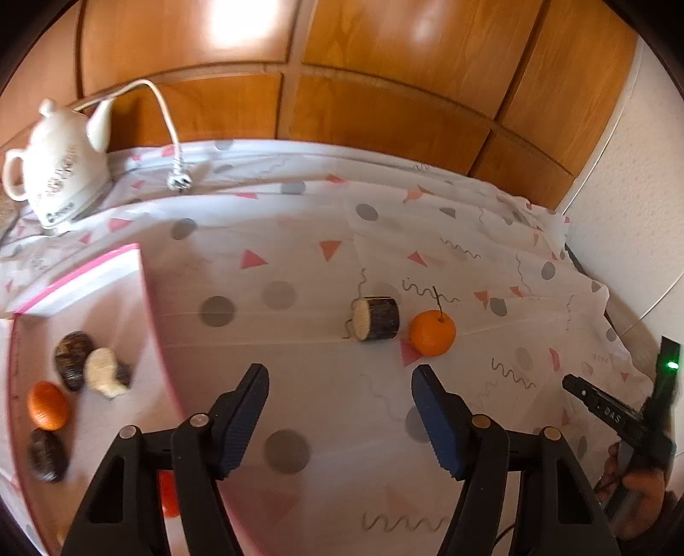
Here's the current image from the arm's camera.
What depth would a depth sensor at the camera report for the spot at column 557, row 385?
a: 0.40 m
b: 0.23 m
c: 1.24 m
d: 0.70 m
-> b
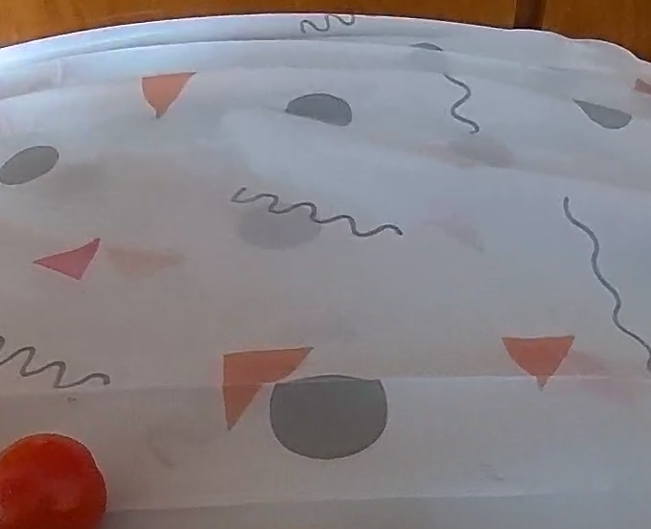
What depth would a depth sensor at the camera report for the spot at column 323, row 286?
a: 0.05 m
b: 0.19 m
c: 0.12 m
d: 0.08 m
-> b
